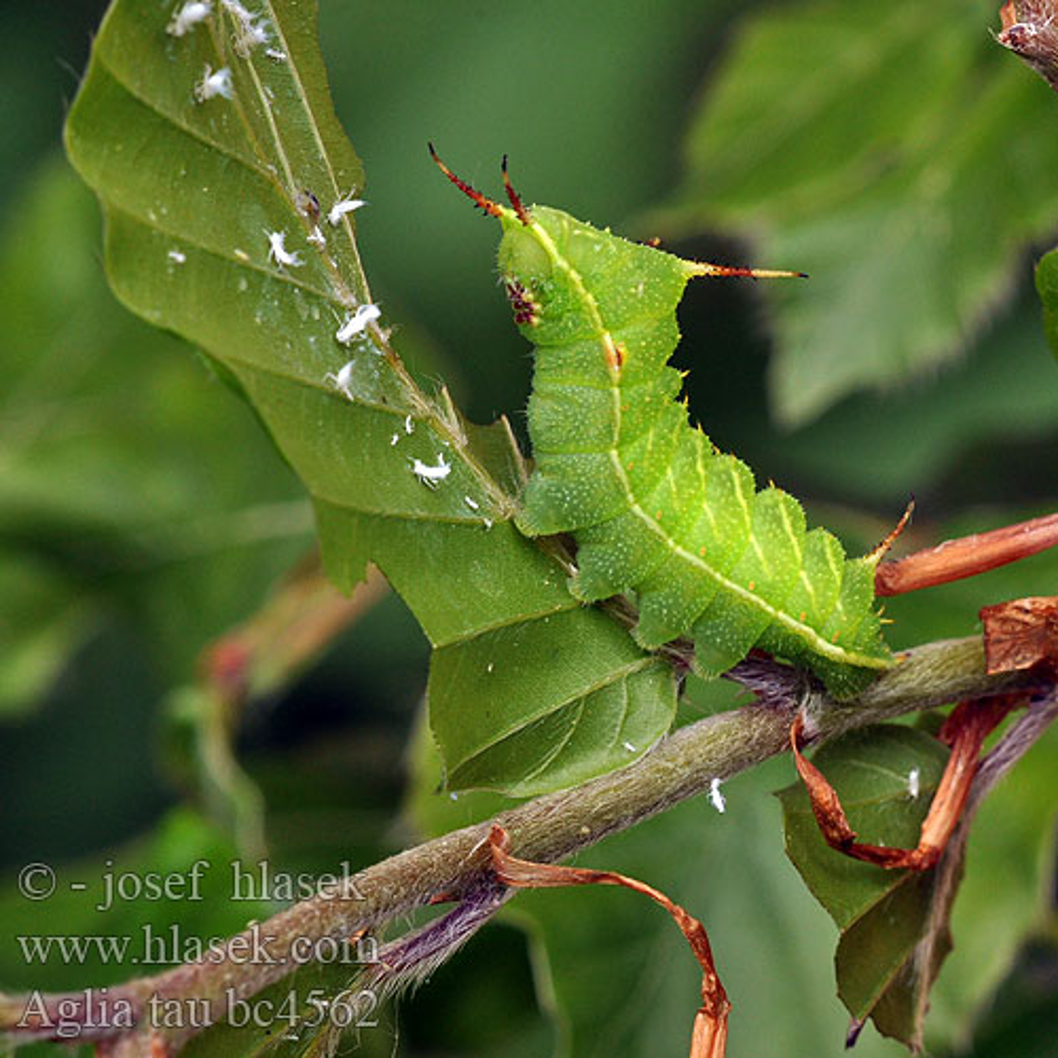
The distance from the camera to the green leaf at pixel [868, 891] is 0.095 m.
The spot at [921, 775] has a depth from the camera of 0.097 m.
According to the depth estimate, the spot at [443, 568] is 0.093 m from the camera.
